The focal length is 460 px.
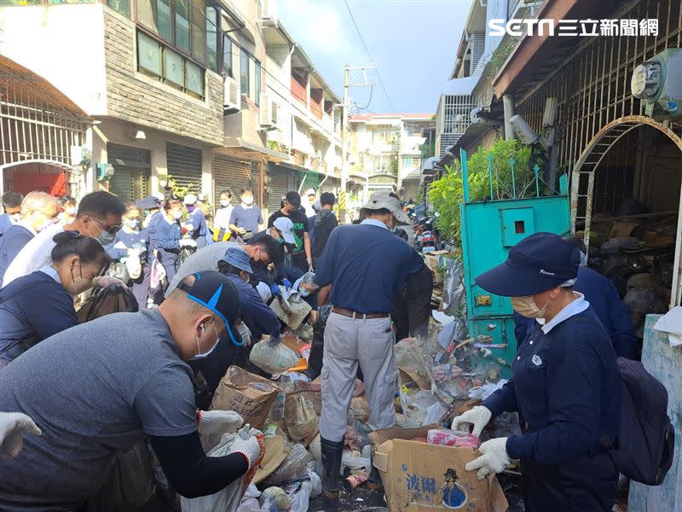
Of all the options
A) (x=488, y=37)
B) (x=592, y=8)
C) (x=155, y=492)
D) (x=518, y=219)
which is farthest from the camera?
(x=488, y=37)

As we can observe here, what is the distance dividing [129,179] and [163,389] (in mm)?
9265

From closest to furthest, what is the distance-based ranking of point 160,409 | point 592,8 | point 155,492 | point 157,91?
1. point 160,409
2. point 155,492
3. point 592,8
4. point 157,91

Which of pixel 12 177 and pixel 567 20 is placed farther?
pixel 12 177

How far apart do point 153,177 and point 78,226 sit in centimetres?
748

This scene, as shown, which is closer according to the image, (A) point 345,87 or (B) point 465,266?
(B) point 465,266

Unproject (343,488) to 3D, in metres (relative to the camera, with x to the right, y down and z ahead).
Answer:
(0.02, 1.65, 3.28)

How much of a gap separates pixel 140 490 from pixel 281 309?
341 centimetres

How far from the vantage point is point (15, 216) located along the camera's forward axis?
17.2 ft

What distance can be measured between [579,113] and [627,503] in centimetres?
378

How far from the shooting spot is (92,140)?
8102mm

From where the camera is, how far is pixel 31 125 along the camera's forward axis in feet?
22.3

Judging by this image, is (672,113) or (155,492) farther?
(672,113)

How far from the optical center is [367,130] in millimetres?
49625

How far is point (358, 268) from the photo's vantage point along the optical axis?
10.4ft

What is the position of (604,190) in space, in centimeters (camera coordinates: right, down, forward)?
(393, -97, 686)

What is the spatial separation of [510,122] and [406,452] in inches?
189

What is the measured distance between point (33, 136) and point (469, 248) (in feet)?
21.7

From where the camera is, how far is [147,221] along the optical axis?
26.7 ft

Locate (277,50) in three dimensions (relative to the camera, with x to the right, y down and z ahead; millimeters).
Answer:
(-2852, -9208, 20703)

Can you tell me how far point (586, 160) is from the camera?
4.81 m

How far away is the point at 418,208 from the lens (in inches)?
743

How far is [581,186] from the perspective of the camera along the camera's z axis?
19.8 ft
